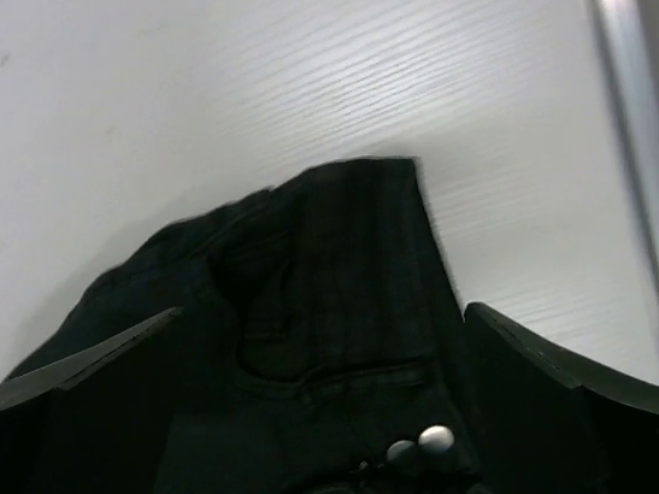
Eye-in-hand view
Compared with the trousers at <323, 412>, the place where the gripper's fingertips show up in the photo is higher.
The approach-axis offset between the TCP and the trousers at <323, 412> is 1.5 centimetres.
